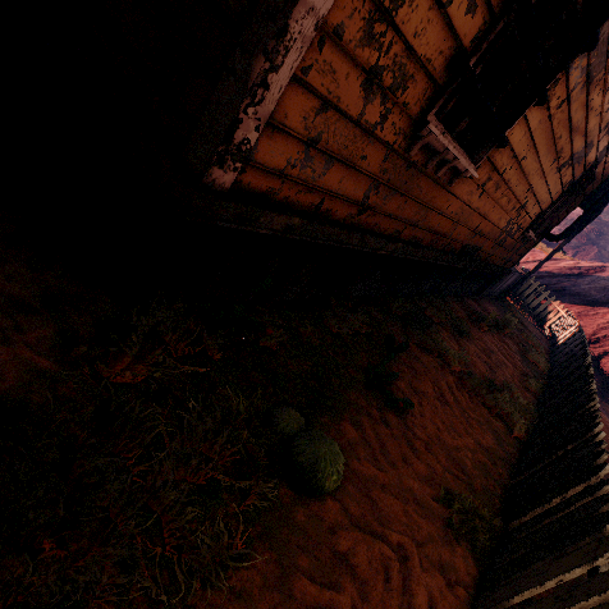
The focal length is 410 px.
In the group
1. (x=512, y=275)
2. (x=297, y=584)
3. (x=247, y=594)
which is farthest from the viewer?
(x=512, y=275)

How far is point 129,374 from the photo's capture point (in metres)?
2.05

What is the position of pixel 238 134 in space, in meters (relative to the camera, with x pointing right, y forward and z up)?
(-0.29, 1.92, 0.74)

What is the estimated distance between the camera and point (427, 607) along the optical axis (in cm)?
216

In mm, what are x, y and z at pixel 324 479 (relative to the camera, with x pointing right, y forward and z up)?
(114, 2164, -968)

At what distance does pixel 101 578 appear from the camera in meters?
1.42

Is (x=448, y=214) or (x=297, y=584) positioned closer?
(x=297, y=584)

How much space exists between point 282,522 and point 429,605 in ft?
3.45

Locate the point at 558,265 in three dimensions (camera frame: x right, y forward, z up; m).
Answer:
(13.41, 21.33, 1.97)

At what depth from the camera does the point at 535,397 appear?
22.7ft

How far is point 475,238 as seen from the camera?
5944 millimetres

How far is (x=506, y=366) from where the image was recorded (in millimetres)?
7204

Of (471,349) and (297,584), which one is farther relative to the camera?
(471,349)

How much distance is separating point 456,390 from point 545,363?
18.5ft

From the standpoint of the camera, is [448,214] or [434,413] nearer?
[434,413]

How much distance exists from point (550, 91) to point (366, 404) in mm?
3189

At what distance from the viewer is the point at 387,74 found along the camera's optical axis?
226cm

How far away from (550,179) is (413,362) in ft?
12.1

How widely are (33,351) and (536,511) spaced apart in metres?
3.47

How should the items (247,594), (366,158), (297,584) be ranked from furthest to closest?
(366,158) → (297,584) → (247,594)

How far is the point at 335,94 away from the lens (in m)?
2.13

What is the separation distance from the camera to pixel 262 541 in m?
1.92

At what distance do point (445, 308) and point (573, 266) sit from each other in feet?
59.8
